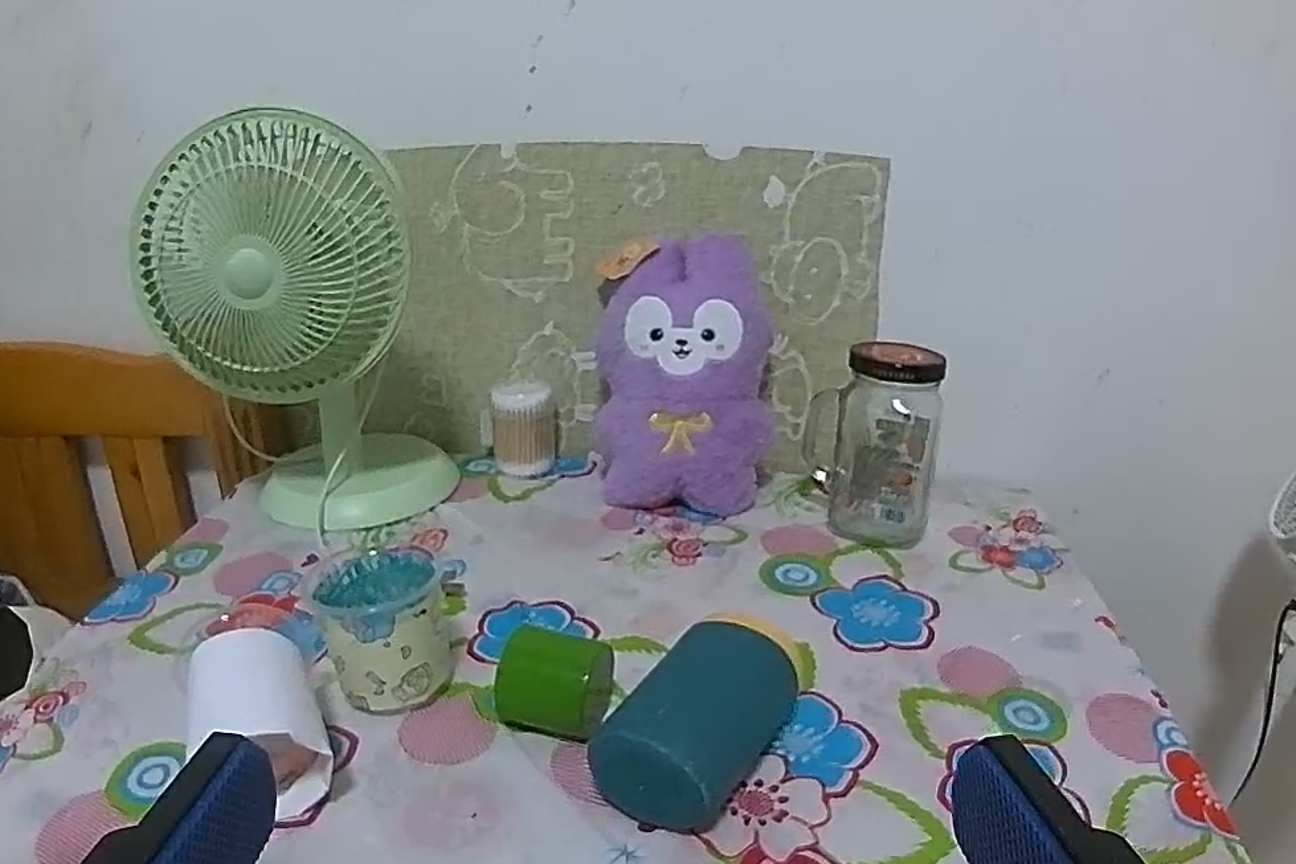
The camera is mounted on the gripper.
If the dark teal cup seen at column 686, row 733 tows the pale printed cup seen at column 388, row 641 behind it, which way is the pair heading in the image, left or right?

right

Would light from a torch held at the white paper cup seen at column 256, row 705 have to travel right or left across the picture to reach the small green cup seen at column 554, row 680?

right

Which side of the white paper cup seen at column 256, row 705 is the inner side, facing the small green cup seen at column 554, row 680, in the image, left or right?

right

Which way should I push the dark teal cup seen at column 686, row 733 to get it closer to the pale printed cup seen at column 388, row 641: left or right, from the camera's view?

left

